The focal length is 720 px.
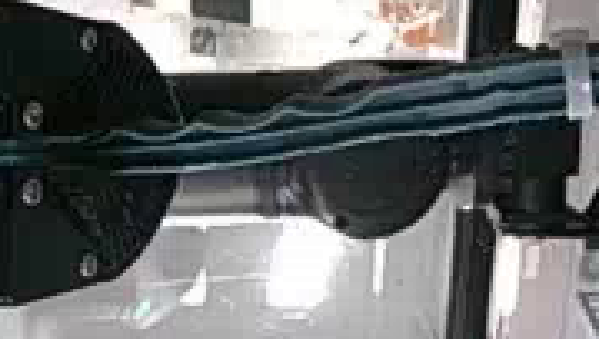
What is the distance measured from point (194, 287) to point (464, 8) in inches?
14.40

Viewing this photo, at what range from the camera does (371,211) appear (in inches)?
13.22

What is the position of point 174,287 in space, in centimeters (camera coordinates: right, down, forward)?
(-11.6, 11.3, 71.6)

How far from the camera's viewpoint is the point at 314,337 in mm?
721

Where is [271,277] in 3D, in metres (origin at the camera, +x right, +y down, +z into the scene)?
(-0.025, 0.104, 0.708)

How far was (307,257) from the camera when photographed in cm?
70.0

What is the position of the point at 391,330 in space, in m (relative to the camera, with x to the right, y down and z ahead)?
(0.092, 0.160, 0.714)

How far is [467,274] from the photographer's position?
2.146ft

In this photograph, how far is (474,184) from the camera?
361mm

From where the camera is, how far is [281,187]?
1.198 feet

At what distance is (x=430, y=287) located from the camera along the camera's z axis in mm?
698

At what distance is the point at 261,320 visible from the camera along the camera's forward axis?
2.362ft

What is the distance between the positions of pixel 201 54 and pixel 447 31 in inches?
8.85

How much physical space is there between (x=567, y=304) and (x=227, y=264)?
12.65 inches

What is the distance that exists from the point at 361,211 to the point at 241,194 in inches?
2.80

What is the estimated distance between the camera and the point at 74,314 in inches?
28.61
